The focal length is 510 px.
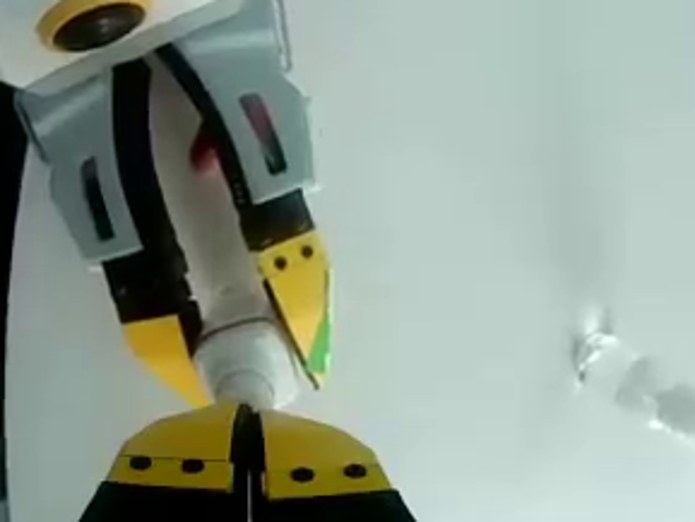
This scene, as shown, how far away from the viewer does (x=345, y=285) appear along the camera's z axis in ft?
0.808

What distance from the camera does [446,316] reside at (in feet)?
0.853

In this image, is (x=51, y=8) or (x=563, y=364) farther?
(x=563, y=364)

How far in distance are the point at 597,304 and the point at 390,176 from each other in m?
0.152

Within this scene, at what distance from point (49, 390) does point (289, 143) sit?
190mm

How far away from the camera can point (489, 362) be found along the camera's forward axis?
27.1 cm

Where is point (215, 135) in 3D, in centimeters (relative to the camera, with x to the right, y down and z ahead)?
(-4.1, -3.9, 15.2)

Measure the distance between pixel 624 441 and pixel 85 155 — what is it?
36.6 centimetres

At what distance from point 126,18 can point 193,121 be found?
11.7 centimetres

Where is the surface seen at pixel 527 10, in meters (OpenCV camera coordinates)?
(0.102, -0.128, 0.239)

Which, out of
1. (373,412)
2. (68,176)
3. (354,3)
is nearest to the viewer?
(68,176)

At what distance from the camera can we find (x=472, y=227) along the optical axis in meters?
0.254

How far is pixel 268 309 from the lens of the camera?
164 mm

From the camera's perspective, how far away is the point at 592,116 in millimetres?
257

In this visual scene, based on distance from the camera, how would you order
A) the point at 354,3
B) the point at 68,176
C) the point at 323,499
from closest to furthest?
the point at 323,499 → the point at 68,176 → the point at 354,3

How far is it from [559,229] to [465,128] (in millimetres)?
79

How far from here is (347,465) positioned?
0.088 m

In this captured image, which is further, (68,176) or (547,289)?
(547,289)

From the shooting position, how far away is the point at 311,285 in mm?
160

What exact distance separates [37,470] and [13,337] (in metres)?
0.084

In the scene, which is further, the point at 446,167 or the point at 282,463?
the point at 446,167

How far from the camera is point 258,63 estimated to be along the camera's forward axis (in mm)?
145

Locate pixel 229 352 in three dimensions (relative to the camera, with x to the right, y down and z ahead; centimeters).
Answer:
(-3.3, 2.7, 14.2)
